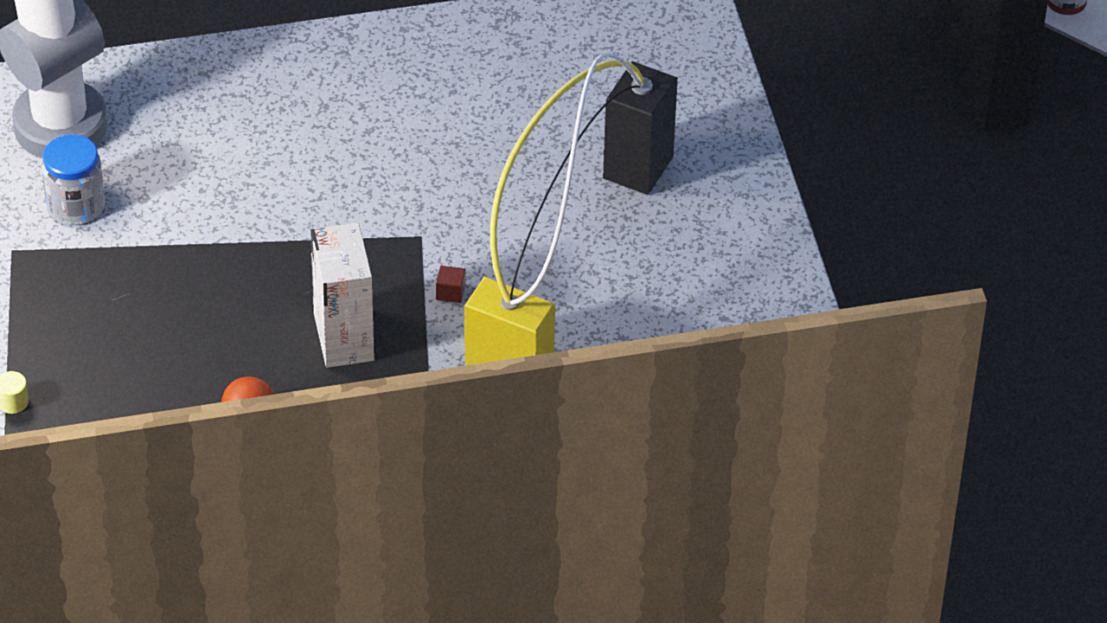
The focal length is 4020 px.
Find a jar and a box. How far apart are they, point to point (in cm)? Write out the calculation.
Jar: at (73, 179), depth ≈ 517.1 cm
Box: at (342, 294), depth ≈ 498.5 cm
Offset in the image plane ≈ 38.7 cm
Depth offset = 517.1 - 498.5 = 18.6 cm
Total distance = √(offset in the image plane² + depth offset²) = √(38.7² + 18.6²) = 42.9 cm
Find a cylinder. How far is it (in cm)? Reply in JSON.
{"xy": [13, 392], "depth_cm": 499.8}
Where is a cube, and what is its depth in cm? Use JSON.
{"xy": [451, 284], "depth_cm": 513.6}
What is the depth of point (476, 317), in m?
5.01
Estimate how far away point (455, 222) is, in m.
5.25
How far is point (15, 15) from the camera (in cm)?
667.6
